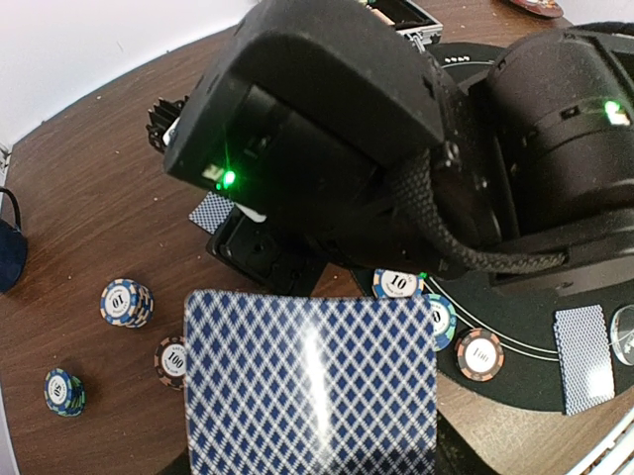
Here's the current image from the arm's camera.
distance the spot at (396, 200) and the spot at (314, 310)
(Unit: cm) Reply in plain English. The vector from the spot at (396, 200) to the spot at (314, 310) has a length of 3.5 cm.
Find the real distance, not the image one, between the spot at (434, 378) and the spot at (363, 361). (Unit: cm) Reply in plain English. The spot at (434, 378) and the spot at (363, 361) sit about 1.9 cm from each other.
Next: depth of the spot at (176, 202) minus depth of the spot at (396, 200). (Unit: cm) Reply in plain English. Along the optical axis, the spot at (176, 202) is offset behind the spot at (396, 200) by 22.7 cm.
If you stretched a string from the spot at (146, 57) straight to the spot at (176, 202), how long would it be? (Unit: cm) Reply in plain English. The vector from the spot at (146, 57) to the spot at (176, 202) has a length of 33.4 cm.
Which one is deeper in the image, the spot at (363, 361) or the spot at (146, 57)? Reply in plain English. As for the spot at (146, 57) and the spot at (363, 361), the farther away is the spot at (146, 57).
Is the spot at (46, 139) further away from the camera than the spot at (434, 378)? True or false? True.
